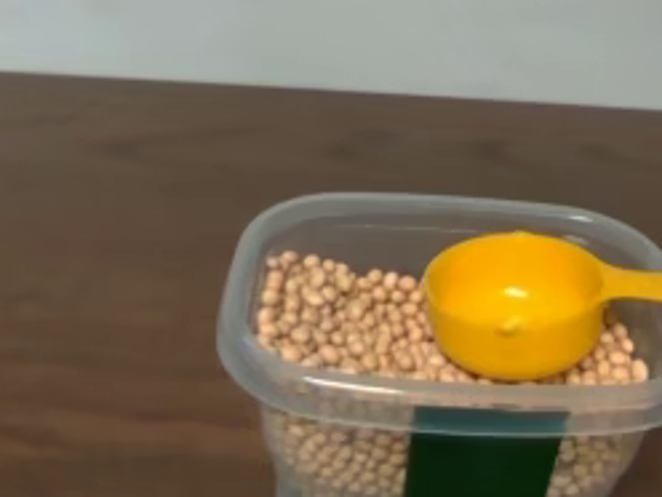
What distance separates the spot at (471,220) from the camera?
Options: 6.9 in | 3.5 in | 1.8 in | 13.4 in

13.4 in

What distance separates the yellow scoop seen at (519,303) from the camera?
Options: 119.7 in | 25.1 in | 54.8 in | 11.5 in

11.5 in

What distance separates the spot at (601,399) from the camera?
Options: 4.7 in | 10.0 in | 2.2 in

10.0 in

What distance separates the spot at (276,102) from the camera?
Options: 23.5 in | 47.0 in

23.5 in

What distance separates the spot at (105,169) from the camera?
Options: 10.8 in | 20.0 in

20.0 in

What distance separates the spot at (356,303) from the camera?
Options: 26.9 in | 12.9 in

12.9 in

